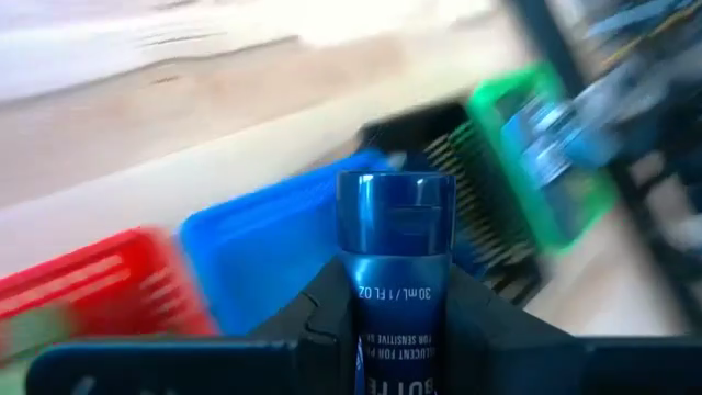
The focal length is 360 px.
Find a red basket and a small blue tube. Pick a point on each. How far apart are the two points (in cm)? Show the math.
Red basket: pixel (117, 283), depth ≈ 17.2 cm
Small blue tube: pixel (396, 206), depth ≈ 7.4 cm
Offset across the image ≈ 13.0 cm
Depth offset = 17.2 − 7.4 = 9.8 cm
Straight-line distance = √(offset across the image² + depth offset²) = √(13.0² + 9.8²) = 16.3 cm
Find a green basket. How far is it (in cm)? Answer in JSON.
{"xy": [534, 78], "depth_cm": 31.1}
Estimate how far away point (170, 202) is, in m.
0.200
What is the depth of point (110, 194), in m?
0.188
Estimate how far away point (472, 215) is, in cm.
29.2
